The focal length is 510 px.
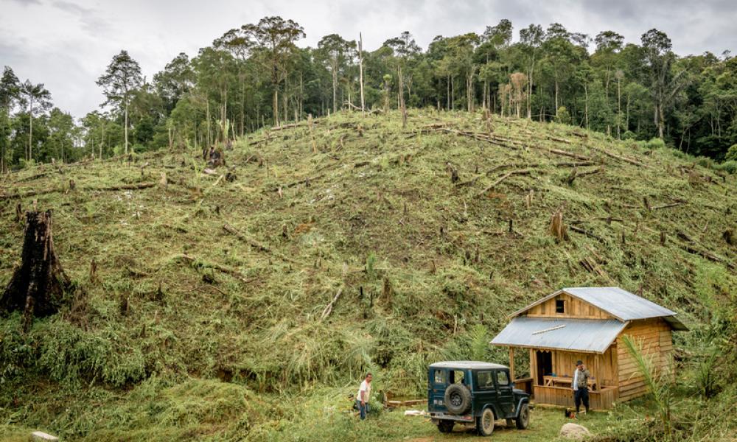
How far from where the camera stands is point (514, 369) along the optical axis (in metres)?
16.1

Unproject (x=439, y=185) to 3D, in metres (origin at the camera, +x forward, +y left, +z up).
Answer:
(26.77, -3.76, 1.89)

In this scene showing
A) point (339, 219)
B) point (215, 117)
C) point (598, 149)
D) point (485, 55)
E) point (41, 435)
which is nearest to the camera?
point (41, 435)

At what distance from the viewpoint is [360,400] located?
12.3 m

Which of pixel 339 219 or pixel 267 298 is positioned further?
pixel 339 219

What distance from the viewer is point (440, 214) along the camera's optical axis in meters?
24.1

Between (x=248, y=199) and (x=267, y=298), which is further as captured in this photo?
(x=248, y=199)

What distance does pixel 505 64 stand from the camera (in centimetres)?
5578

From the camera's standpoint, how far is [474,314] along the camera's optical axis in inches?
717

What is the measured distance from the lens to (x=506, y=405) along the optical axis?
1130cm

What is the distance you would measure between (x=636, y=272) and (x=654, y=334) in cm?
767

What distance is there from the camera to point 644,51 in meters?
57.4

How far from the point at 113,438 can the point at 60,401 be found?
2234 mm

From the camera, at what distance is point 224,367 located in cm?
1444

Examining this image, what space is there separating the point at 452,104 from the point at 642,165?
95.6 ft

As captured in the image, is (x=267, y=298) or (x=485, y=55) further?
(x=485, y=55)

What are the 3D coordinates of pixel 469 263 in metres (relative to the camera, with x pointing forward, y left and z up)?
(21.09, -4.22, -1.76)

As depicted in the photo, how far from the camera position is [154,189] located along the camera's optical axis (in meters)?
25.0

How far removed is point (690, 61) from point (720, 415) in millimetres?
69600

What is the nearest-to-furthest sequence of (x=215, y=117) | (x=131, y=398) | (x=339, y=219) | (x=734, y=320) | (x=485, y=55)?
1. (x=734, y=320)
2. (x=131, y=398)
3. (x=339, y=219)
4. (x=215, y=117)
5. (x=485, y=55)

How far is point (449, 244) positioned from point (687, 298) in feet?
33.1

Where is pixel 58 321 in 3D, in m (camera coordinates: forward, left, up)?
(13.93, 8.52, -2.77)

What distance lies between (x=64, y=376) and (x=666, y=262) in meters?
23.6
